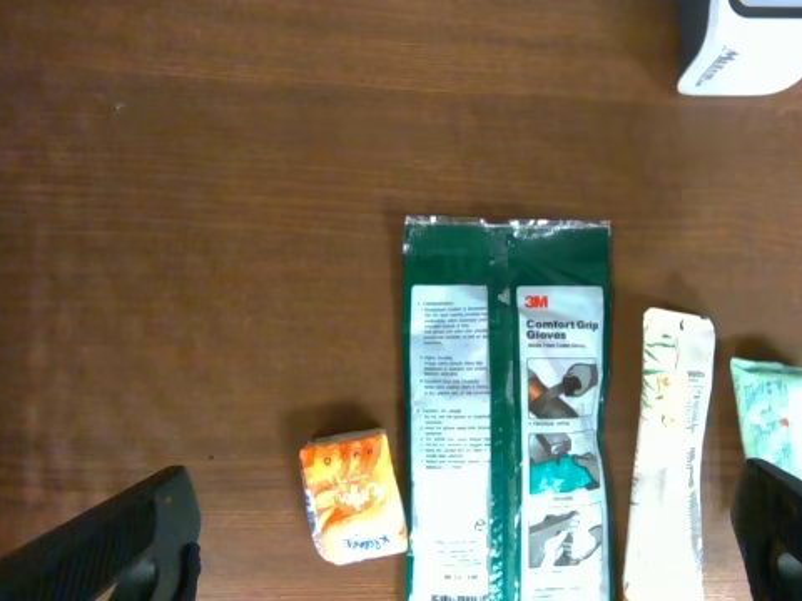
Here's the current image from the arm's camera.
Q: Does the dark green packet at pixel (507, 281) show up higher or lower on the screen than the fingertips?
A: Higher.
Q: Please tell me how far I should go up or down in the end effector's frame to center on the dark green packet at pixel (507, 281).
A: 7.6 centimeters down.
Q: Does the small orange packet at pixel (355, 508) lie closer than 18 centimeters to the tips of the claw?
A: No.
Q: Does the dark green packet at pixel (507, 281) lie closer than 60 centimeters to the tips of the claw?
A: Yes.
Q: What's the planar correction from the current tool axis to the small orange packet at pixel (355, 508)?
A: 6.9 centimeters to the left / 18.4 centimeters down.
